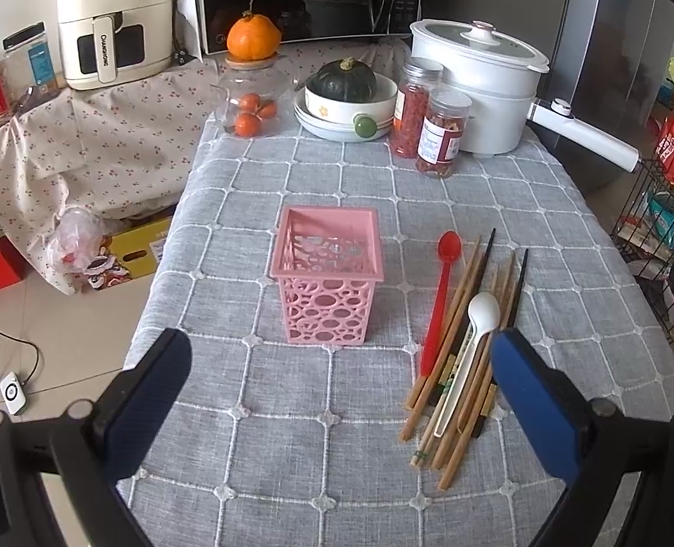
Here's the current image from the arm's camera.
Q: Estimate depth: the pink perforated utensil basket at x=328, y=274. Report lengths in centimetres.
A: 24.3 cm
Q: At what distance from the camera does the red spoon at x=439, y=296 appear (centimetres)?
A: 34.3 cm
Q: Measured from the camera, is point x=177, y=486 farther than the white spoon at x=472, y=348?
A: Nope
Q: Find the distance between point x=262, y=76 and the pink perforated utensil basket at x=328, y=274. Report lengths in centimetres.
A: 39.2 cm
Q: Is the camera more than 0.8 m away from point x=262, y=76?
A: Nope
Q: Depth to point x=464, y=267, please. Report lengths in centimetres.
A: 38.1 cm
